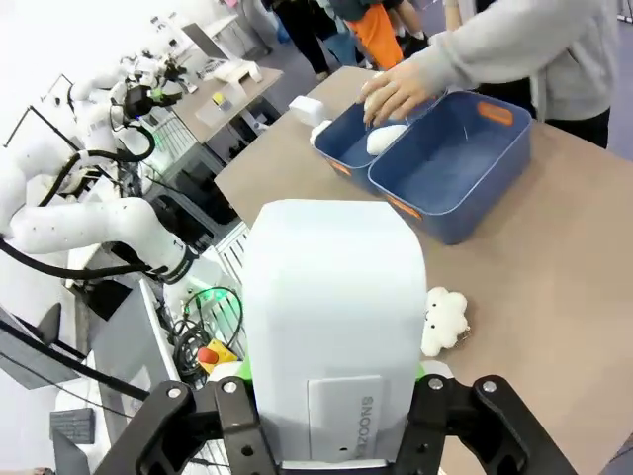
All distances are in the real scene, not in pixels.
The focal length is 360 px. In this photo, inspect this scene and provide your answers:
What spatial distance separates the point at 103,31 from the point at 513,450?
16.509 feet

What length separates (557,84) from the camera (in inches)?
22.21

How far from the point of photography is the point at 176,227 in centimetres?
254.5

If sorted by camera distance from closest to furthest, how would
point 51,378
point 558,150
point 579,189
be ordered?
point 579,189, point 558,150, point 51,378

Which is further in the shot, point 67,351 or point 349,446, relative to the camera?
point 67,351

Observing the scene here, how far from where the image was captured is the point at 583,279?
0.421 metres

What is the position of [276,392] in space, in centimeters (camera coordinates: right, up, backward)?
(-1.2, -4.2, -9.7)

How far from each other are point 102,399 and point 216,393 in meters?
1.208

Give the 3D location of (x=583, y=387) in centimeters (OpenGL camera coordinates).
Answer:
(34.3, -18.4, -34.8)

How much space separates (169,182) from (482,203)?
183.3 cm

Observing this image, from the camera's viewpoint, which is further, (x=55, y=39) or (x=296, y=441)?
(x=55, y=39)

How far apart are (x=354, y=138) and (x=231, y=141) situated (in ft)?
8.519

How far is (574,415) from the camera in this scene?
0.335 m

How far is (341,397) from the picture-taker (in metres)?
0.097

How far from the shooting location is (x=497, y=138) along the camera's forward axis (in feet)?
2.066

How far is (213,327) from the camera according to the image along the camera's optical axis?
0.972 meters

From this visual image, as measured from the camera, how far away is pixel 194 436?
0.345ft

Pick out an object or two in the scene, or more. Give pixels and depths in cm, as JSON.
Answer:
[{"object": "digital clock", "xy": [336, 298], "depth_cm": 8.9}, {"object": "empty basket", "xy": [465, 223], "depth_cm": 53.1}]
